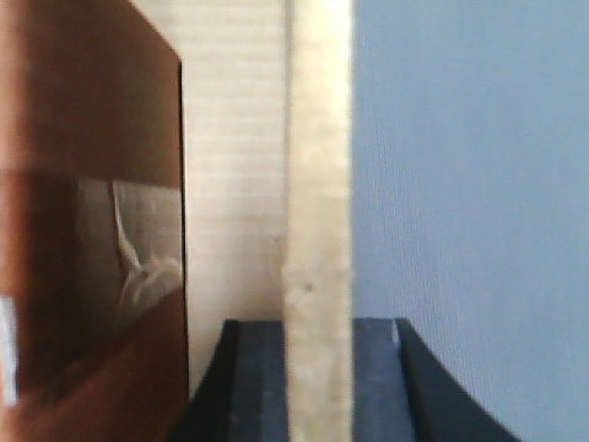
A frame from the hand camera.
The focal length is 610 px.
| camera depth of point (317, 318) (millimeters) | 73 |
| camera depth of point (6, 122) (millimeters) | 97 |
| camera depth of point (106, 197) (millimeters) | 135 |
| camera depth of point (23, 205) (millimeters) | 101 |
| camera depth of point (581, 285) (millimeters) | 401 |
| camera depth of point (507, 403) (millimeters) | 396 |
